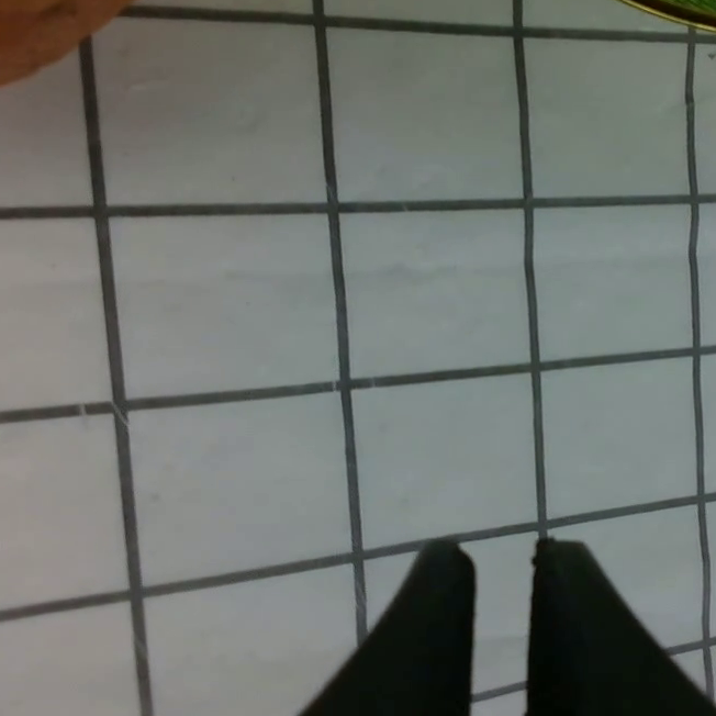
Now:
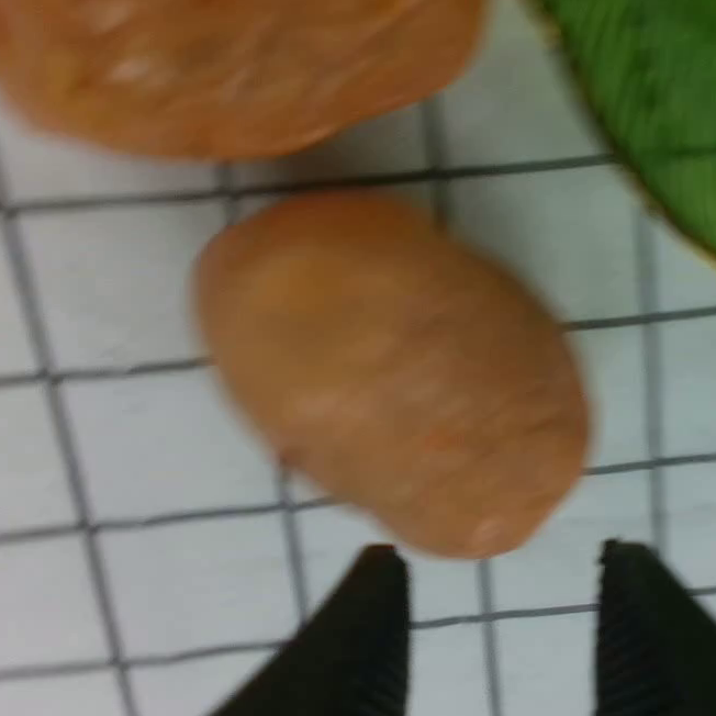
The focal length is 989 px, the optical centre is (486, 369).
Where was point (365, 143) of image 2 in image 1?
out of view
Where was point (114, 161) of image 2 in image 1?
out of view
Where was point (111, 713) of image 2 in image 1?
out of view
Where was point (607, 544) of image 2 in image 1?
on the gripper
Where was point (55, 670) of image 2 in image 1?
out of view
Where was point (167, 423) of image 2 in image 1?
out of view
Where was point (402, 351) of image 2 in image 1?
out of view
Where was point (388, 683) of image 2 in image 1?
on the gripper
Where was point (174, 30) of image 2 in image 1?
out of view
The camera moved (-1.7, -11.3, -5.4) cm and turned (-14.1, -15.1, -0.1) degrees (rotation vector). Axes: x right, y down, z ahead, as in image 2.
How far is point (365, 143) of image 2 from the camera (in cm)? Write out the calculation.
In image 1: out of view, so can't triangulate
Depth ~ 22.3 cm
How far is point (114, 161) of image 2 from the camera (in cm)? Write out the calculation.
In image 1: out of view, so can't triangulate
Depth ~ 21.5 cm
